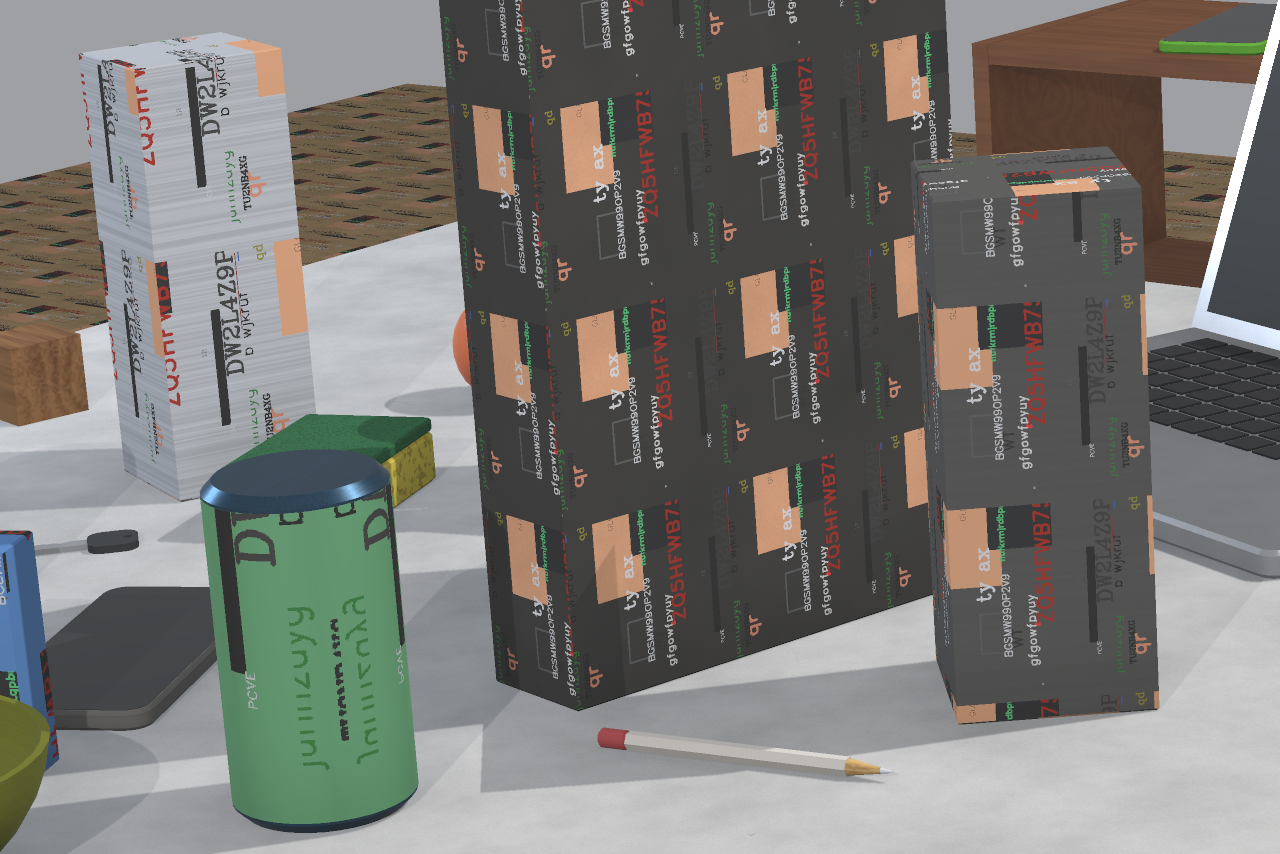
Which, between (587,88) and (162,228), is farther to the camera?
(162,228)

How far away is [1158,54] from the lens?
2.411 meters

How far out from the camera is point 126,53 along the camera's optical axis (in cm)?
168.2

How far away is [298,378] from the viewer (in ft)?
5.590

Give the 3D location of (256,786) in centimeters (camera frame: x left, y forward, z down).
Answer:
(13.3, 127.0, 12.5)

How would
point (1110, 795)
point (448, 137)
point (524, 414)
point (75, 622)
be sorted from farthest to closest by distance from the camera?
point (448, 137), point (75, 622), point (524, 414), point (1110, 795)

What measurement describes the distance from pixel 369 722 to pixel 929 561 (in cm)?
30.0

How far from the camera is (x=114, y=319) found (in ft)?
5.637

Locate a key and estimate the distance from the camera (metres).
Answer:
[95,543], 1.620 metres

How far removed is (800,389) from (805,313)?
0.030m

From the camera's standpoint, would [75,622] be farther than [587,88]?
Yes

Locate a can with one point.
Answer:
(310, 639)

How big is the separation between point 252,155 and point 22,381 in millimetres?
238

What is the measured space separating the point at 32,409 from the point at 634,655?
1.839 ft

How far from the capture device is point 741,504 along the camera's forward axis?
1406 millimetres

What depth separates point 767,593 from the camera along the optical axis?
4.664 ft

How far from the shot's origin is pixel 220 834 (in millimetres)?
1276

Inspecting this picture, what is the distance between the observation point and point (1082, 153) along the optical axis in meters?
1.340

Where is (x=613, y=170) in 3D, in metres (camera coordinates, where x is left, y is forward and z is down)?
(0.010, 1.340, -0.094)
